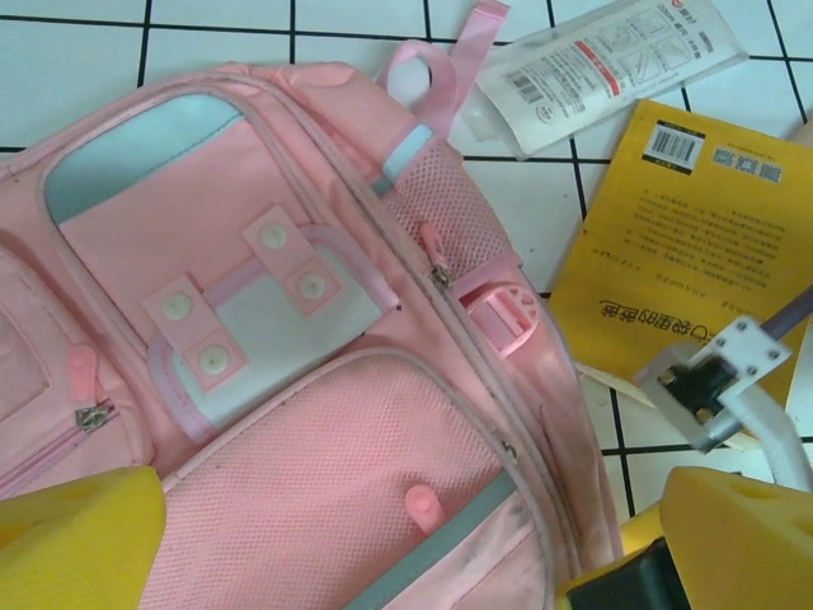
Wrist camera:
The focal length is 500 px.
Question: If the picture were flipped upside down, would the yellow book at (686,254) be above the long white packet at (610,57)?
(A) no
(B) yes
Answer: (B) yes

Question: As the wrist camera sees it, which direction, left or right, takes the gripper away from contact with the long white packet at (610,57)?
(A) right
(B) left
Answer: (B) left

